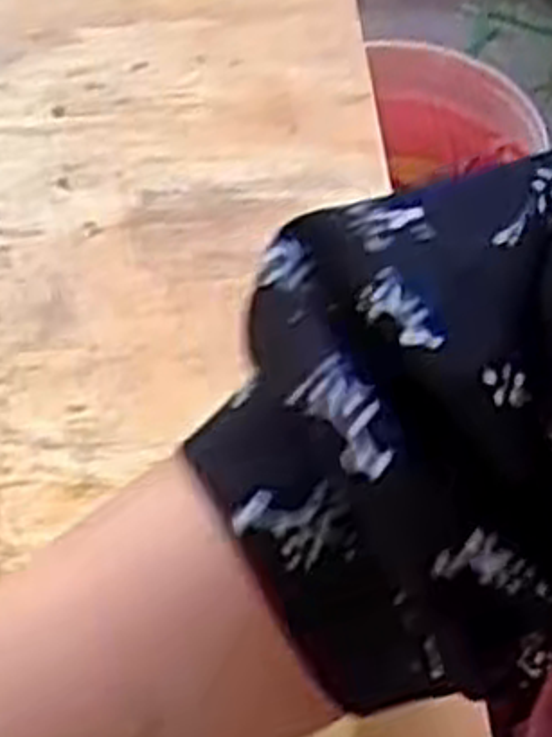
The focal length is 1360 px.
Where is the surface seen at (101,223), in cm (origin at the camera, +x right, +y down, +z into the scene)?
(-6.8, -5.7, 53.3)

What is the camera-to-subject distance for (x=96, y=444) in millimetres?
470

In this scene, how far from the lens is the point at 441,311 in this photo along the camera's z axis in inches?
12.80

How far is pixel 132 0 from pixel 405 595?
390 mm

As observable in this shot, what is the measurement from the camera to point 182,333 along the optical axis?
0.499 m

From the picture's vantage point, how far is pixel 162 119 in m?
0.572

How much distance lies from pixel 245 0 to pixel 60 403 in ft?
0.778

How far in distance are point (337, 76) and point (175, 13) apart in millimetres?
84

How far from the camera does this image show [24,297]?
50.9 cm

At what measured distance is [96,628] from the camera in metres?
0.303

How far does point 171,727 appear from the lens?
1.023 feet

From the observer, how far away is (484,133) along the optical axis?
3.817ft

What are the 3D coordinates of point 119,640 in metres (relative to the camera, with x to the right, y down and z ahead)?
(-0.035, 0.060, 0.304)

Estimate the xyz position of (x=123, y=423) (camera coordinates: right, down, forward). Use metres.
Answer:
(-0.053, 0.019, 0.475)

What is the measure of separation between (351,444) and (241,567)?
0.039 metres

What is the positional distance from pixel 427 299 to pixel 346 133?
10.02 inches

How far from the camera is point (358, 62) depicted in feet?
1.961

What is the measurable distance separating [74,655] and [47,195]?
0.276 meters
